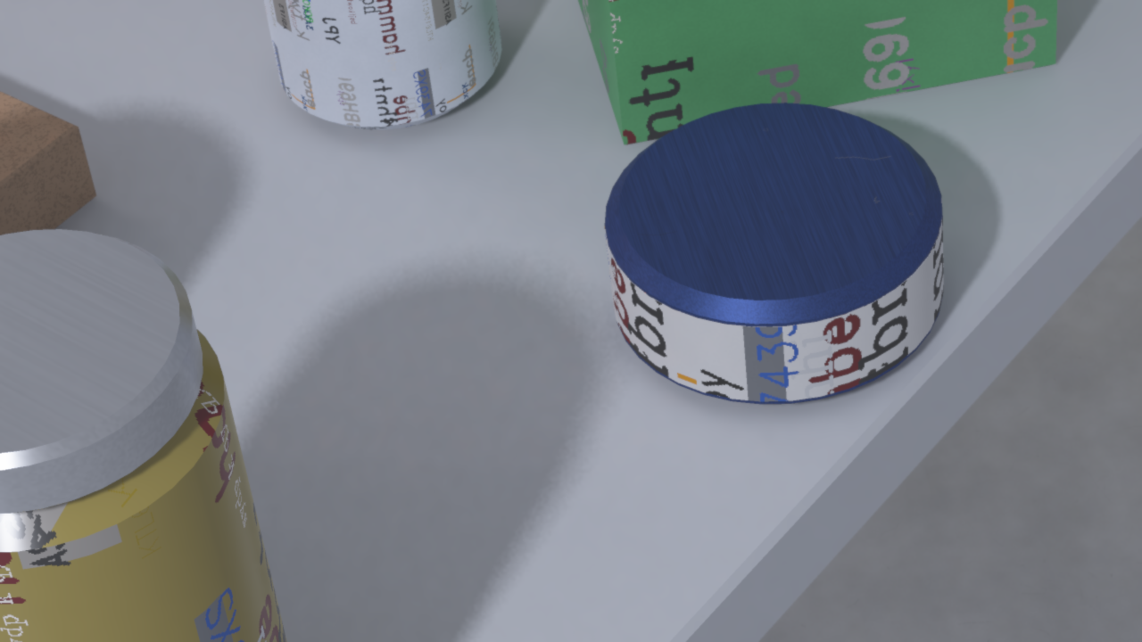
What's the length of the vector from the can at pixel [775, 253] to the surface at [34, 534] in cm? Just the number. 24.5
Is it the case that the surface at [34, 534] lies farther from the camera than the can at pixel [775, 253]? no
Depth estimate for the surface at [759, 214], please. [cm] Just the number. 72.3
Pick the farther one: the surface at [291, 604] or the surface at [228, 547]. surface at [291, 604]
